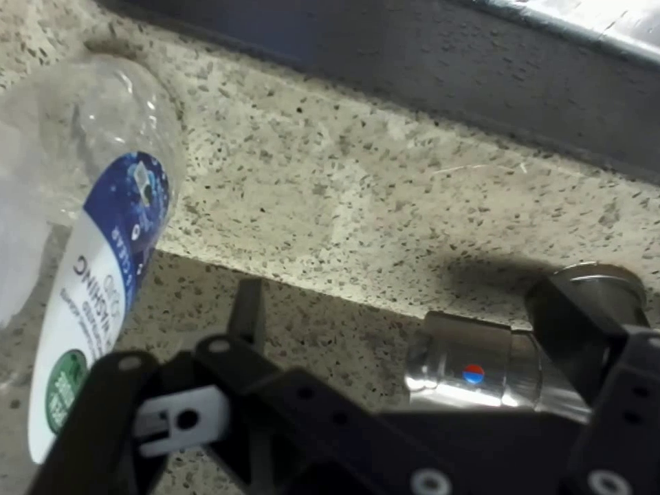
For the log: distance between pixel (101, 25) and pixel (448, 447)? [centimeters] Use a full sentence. Between pixel (101, 25) and pixel (448, 447), the distance is 18.9cm.
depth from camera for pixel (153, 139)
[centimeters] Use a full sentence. Measured from the camera, pixel (153, 139) is 20.1cm away.
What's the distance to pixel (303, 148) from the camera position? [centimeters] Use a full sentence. Looking through the camera, pixel (303, 148) is about 22.0cm away.
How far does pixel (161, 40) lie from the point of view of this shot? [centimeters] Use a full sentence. The camera is separated from pixel (161, 40) by 19.1cm.
